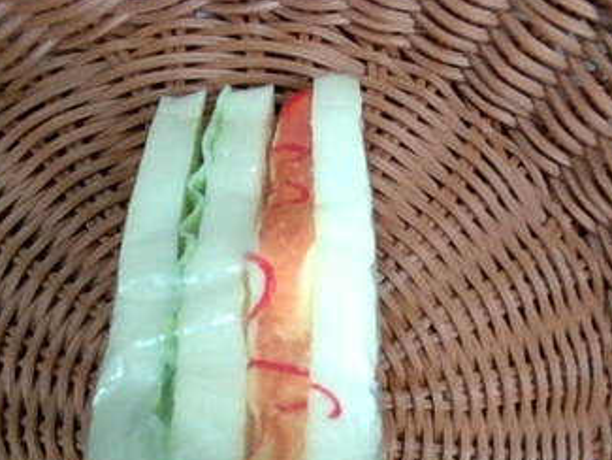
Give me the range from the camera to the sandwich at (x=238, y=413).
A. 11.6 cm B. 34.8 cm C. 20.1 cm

A.

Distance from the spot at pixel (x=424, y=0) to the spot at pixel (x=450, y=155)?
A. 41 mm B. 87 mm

A.

